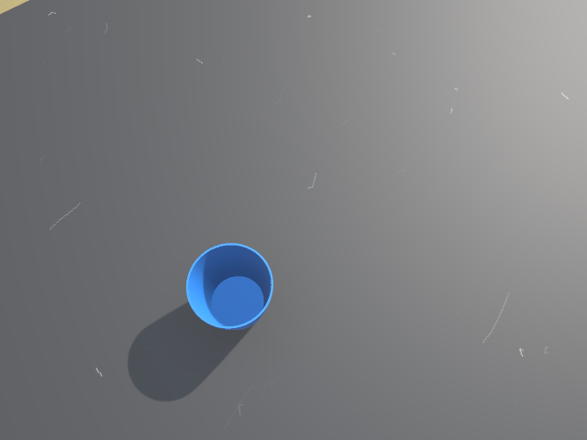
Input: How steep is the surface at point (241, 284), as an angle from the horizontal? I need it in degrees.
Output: 0
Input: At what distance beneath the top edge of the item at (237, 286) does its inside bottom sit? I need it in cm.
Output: 4.9
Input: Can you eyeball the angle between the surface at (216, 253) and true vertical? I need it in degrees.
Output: 7
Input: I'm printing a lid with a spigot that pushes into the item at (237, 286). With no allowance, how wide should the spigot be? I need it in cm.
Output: 4.8
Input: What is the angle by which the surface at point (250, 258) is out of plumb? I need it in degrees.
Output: 7
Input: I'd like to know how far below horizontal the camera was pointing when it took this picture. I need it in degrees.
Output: 71
